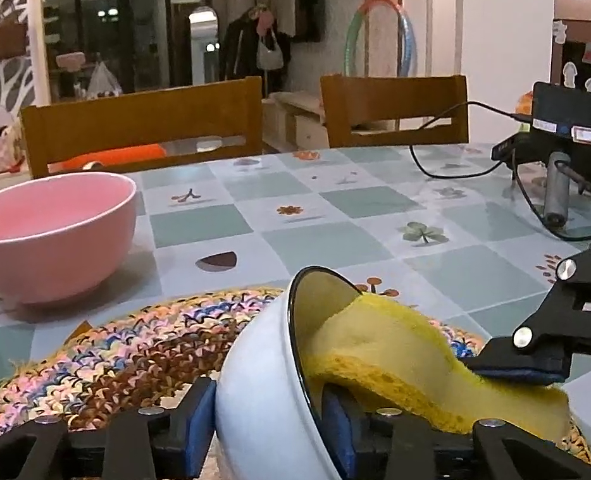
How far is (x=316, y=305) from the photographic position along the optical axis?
0.153 meters

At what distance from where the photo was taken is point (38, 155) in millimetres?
691

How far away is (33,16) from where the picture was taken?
209.5cm

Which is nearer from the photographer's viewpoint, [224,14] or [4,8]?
[4,8]

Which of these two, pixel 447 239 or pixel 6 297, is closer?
pixel 6 297

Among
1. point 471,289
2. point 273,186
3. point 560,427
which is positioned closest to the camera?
point 560,427

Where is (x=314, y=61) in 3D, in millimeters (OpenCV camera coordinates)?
(191, -1668, 4216)

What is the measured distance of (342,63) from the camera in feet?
12.293

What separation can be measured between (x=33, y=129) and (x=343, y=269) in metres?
0.574

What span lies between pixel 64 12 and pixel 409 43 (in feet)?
12.606

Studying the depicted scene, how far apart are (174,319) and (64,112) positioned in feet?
1.790

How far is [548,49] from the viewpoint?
0.963 metres

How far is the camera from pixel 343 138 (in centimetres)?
89.5

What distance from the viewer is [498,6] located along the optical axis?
1.091 m

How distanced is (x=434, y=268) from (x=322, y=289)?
278 millimetres

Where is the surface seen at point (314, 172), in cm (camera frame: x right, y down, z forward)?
(2.7, -9.7, 68.0)

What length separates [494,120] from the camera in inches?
46.98
